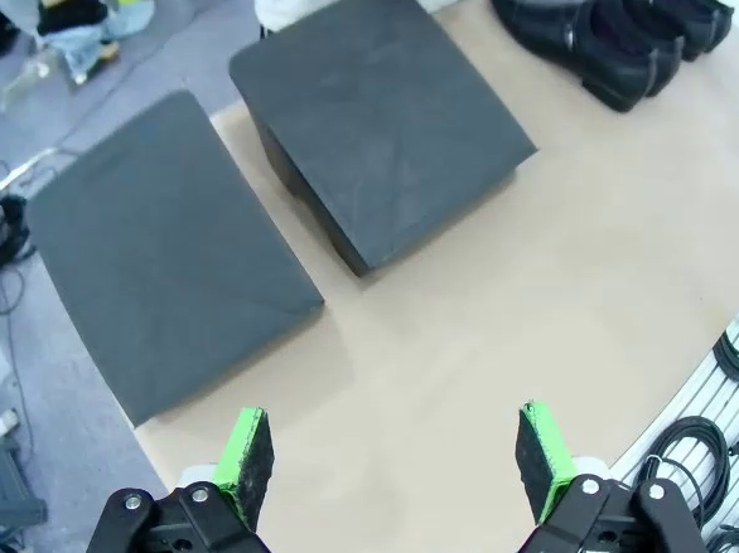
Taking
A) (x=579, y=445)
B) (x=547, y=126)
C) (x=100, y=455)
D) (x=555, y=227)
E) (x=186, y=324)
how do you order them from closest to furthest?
(x=186, y=324) → (x=579, y=445) → (x=555, y=227) → (x=547, y=126) → (x=100, y=455)

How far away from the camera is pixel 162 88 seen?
5.283ft

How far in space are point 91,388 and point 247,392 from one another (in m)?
1.198

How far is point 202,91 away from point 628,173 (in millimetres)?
1578

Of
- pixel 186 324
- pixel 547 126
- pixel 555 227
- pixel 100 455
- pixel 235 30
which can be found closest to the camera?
pixel 186 324

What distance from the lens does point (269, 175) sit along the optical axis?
49.8cm

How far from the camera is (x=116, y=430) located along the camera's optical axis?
1.247 meters

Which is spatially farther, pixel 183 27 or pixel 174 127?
pixel 183 27

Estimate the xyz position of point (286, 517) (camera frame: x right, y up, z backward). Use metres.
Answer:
(-0.082, -0.234, -0.397)

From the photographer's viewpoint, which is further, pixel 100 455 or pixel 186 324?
pixel 100 455

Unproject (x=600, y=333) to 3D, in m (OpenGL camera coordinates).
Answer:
(0.245, -0.059, -0.437)

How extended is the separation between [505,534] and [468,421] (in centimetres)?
12.4

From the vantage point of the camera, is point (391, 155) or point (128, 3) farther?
point (128, 3)

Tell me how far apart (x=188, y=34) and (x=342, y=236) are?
180.5 cm

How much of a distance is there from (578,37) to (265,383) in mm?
540

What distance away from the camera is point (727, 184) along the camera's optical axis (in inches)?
19.12

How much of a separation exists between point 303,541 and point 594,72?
0.619 meters

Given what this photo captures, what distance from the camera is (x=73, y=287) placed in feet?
1.196

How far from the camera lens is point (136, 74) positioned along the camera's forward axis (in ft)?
5.395

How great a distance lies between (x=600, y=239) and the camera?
466 mm

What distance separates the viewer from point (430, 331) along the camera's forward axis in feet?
1.460

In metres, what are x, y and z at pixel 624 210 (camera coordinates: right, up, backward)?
(0.300, 0.079, -0.476)

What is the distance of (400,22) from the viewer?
16.73 inches
